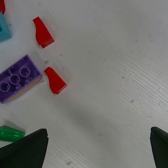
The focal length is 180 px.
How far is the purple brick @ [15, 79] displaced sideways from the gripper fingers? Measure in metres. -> 0.109 metres to the left, roughly.
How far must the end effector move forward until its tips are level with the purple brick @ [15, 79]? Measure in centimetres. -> It's 9.5 centimetres.
